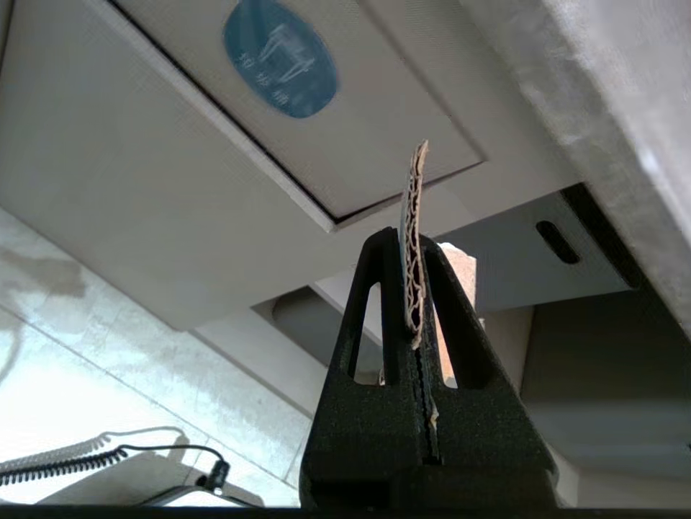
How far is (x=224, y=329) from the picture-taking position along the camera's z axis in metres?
0.983

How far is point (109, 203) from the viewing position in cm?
64.9

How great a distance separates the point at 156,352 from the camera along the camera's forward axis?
923 millimetres

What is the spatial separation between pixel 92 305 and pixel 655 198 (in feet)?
2.924

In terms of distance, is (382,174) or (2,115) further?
(2,115)

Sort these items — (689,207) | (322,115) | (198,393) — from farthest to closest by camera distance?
(198,393) → (322,115) → (689,207)

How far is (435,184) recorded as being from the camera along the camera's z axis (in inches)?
16.20

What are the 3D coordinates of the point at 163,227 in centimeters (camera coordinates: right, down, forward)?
(-24.7, -4.4, 64.6)

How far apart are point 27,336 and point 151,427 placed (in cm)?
26.4

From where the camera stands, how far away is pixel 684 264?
33.0 cm

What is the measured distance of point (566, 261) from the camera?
582 millimetres

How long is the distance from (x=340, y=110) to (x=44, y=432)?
74.3 cm

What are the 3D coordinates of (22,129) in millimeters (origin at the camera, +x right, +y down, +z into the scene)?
(-400, -161, 589)

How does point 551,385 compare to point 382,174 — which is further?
point 551,385

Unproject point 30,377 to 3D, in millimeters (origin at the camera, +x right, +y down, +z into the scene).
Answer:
(-524, 196, 785)

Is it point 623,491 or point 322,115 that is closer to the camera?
point 322,115

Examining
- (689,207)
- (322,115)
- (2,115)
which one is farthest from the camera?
(2,115)

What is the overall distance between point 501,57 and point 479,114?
73 millimetres

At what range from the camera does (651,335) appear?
73.4 cm

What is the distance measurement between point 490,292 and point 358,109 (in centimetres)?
40.5

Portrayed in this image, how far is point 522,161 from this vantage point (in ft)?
1.168

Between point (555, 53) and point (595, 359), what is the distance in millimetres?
679

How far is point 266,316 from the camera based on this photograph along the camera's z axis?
1.051m
